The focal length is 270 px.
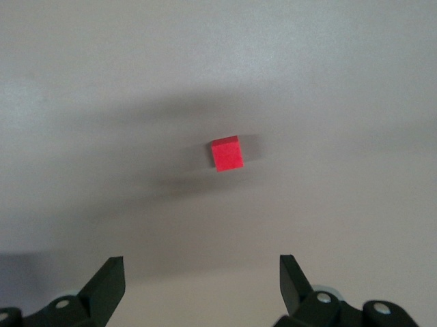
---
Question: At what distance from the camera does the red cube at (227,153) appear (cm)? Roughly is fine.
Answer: 34 centimeters

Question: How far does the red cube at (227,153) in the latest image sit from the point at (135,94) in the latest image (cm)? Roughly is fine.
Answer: 14 centimeters

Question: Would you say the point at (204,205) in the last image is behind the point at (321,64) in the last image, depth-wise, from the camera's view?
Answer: yes

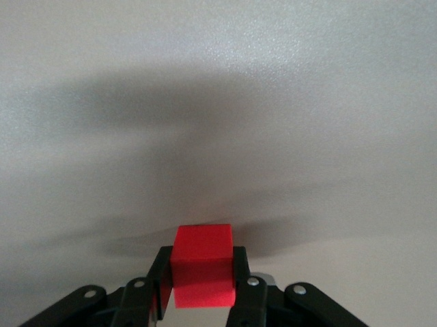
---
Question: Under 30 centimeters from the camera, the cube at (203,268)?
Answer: yes

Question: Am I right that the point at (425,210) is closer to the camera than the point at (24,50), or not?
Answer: no

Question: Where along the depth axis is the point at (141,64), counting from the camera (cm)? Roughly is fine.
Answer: 14 centimeters

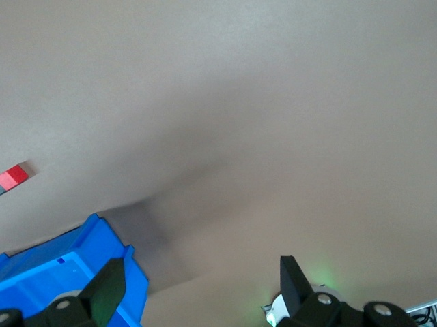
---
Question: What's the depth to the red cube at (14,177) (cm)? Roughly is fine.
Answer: 55 centimeters

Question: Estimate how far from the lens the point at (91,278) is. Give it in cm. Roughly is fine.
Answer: 50 centimeters

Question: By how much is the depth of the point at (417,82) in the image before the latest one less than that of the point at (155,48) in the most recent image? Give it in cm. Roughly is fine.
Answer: 35 centimeters

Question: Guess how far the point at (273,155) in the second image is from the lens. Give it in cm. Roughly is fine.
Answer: 16 centimeters

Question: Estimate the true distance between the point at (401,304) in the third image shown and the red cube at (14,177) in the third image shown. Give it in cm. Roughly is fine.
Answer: 105 centimeters

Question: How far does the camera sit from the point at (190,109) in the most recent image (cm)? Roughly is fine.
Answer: 54 centimeters

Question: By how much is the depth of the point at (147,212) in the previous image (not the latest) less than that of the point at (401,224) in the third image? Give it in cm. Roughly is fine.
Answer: 48 centimeters

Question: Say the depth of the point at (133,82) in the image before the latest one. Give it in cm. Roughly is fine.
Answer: 15 centimeters

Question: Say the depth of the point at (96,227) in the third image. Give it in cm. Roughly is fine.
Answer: 59 centimeters

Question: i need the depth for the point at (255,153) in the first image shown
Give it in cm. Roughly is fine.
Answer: 37 centimeters

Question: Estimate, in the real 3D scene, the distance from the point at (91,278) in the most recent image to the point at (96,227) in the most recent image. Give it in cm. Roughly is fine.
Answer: 12 centimeters

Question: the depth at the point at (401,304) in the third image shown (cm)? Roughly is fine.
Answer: 75 centimeters

